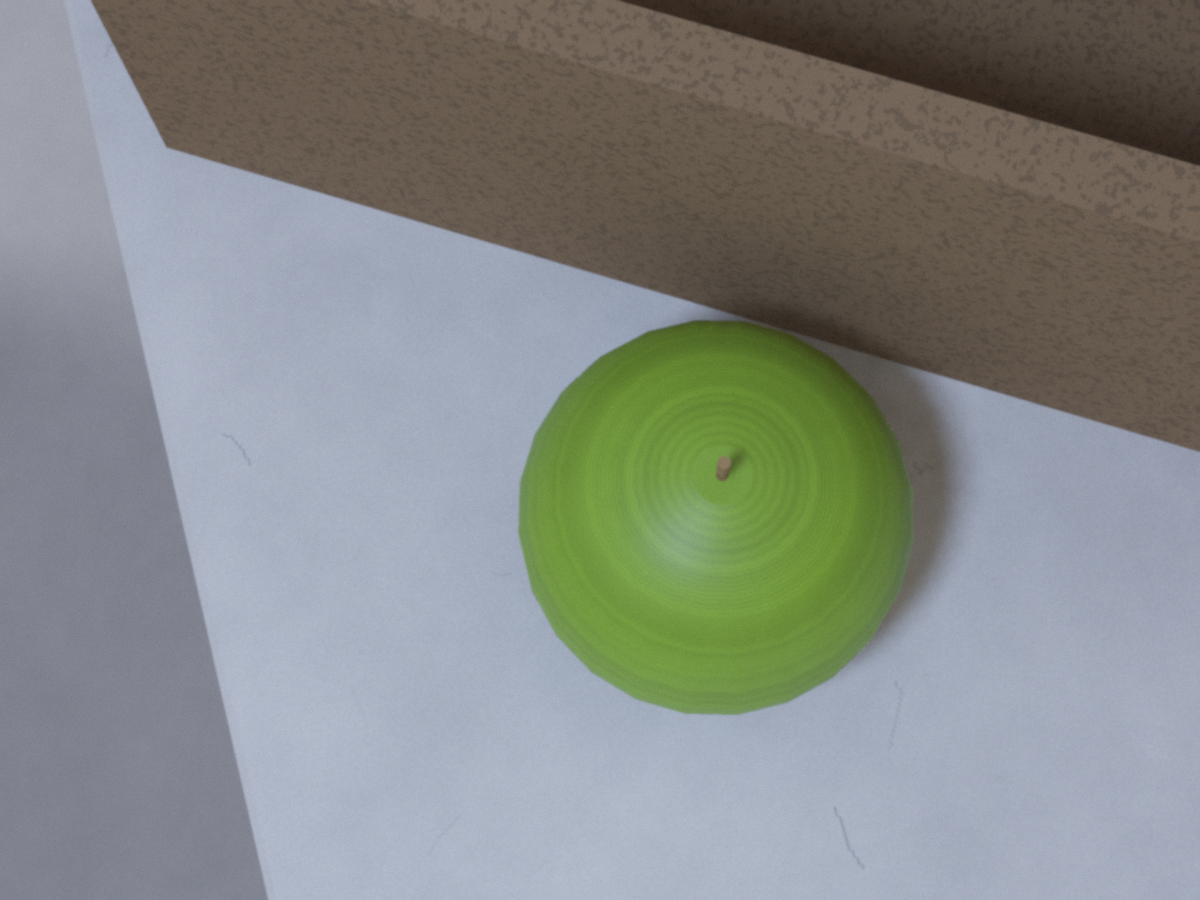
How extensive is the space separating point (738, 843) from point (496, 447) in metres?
0.103

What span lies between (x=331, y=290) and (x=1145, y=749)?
208 mm

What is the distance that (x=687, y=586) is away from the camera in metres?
0.452

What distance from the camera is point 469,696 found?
1.699ft

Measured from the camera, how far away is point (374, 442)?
53.2 cm

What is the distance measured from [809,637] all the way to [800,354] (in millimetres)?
57

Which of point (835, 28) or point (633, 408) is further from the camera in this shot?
point (835, 28)

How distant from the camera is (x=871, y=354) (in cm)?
53.5

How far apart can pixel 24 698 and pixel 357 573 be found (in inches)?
33.40

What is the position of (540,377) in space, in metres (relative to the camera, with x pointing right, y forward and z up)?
(-0.013, 0.535, 0.016)

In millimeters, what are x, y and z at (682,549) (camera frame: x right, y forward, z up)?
(16, 451, -19)

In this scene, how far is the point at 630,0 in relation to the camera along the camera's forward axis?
0.554m

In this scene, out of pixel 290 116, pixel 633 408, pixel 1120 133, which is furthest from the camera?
pixel 1120 133

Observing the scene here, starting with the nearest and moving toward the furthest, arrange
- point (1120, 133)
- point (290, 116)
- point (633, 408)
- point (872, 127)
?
point (872, 127) → point (633, 408) → point (290, 116) → point (1120, 133)

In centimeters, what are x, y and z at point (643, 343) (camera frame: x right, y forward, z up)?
(0.9, 47.6, 2.1)

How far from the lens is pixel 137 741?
1.315m

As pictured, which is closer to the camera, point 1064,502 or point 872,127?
point 872,127

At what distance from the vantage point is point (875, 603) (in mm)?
468

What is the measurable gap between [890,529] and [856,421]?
0.022m

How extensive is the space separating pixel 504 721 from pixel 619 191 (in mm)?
120

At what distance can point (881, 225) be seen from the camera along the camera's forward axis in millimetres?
455

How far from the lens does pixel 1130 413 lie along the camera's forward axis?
0.518 metres

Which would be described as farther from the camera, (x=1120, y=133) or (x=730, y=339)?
(x=1120, y=133)
